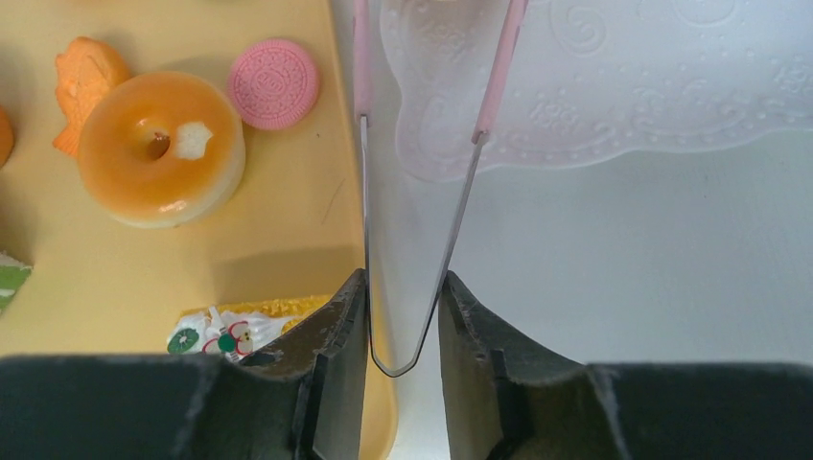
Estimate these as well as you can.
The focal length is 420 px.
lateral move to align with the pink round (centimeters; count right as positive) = -6.1
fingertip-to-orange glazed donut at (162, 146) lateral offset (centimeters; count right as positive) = -10.1
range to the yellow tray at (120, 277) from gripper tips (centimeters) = 14.5
